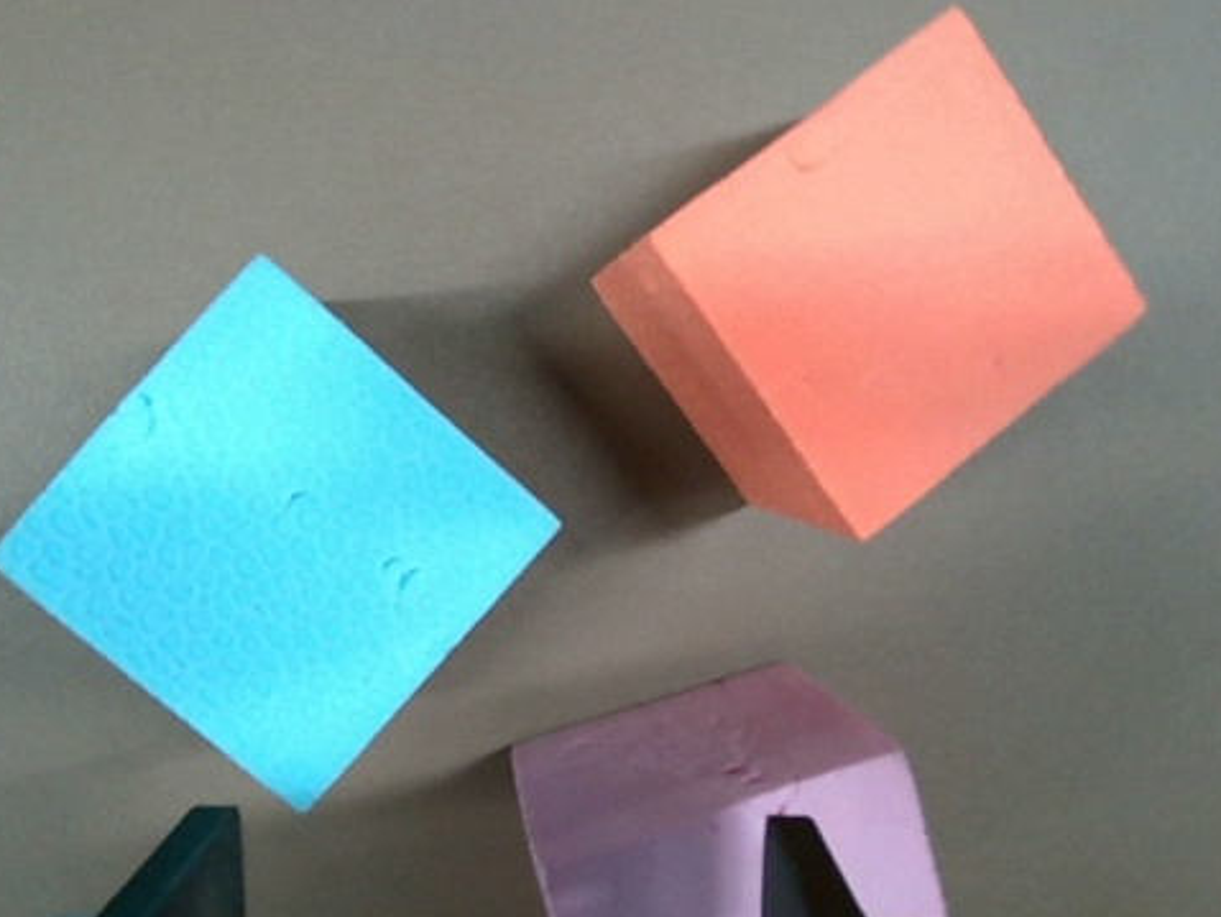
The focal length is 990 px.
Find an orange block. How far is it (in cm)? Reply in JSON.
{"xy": [900, 277], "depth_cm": 15.5}
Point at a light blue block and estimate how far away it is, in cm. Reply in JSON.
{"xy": [277, 537], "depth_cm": 14.6}
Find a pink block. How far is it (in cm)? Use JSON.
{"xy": [650, 800], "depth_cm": 17.0}
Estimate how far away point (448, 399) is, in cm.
20.7
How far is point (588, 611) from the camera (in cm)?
21.5
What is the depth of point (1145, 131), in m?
0.22
